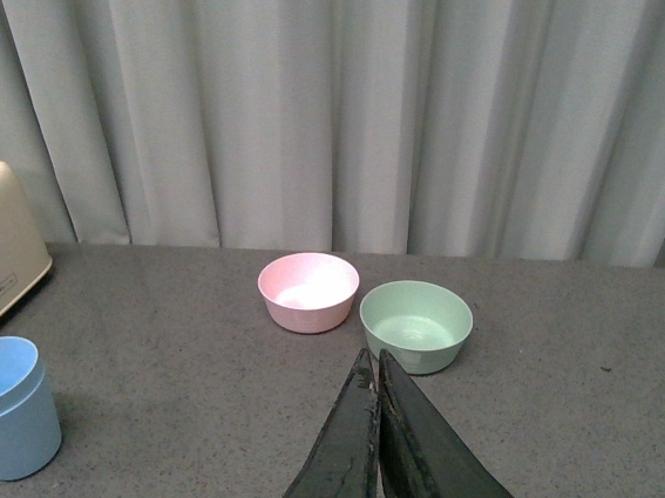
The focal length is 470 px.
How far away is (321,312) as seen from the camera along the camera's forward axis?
508 millimetres

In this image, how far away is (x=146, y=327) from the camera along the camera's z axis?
546mm

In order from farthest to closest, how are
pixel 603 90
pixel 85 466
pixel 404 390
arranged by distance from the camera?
pixel 603 90
pixel 85 466
pixel 404 390

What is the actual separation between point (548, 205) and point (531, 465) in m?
0.400

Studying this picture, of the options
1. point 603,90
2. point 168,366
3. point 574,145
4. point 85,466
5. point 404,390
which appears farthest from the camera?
point 574,145

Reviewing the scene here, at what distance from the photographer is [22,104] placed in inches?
23.79

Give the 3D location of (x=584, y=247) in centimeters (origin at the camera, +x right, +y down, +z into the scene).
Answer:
(38.5, -0.2, 71.7)

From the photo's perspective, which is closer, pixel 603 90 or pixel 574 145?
pixel 603 90

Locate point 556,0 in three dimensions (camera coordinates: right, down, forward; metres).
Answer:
(0.267, -0.297, 0.562)

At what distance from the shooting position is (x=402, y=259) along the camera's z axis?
69.1cm

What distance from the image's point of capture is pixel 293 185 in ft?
2.088

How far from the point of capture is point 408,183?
65.1 cm

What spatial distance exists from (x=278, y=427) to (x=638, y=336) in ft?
1.383

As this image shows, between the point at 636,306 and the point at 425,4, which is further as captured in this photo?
the point at 636,306

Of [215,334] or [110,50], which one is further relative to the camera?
[110,50]

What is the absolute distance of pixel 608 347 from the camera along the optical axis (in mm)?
522

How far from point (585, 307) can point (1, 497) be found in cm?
63.5

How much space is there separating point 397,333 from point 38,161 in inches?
21.49

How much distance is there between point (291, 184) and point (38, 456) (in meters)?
0.413

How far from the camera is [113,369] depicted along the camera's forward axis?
484 millimetres

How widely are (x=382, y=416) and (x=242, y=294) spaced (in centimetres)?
53.8

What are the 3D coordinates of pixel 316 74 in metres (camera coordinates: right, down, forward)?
(-0.020, -0.213, 0.570)

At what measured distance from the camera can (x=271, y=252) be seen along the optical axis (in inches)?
27.52
